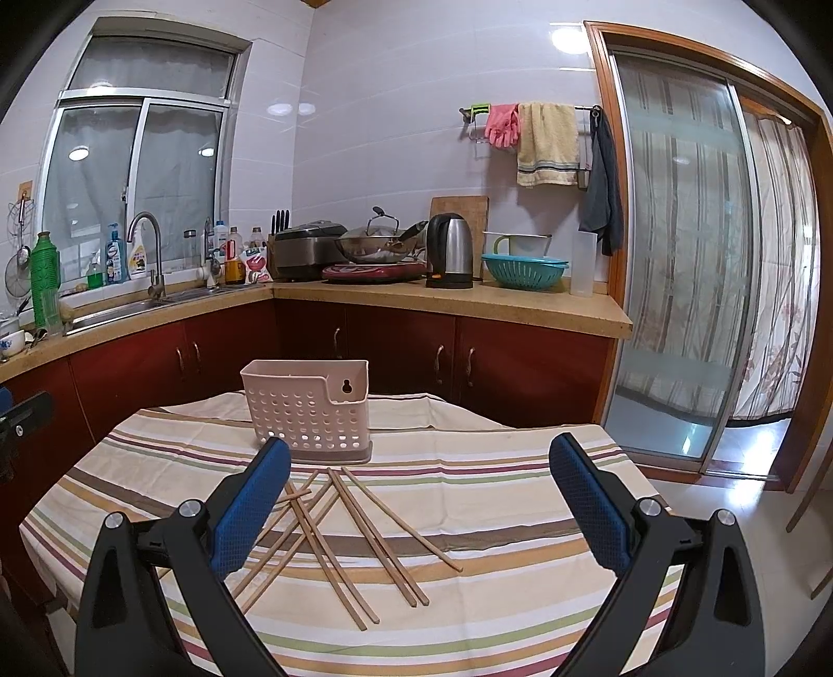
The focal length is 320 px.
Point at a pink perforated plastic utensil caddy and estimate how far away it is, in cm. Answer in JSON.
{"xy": [307, 403], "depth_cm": 42.0}
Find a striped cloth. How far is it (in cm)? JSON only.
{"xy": [472, 483], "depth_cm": 42.1}
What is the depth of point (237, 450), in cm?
46.0
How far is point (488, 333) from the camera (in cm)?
74.8
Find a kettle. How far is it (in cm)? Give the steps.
Location: (449, 262)
Opposite edges: (426, 251), (472, 250)
Apparent size = √((472 - 426)² + (251 - 250)²) = 46 px
Real size ≈ 13.9 cm
Distance from the camera = focal length · real size / apparent size = 320 · 13.9 / 46 = 96.7 cm
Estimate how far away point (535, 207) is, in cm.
110.4
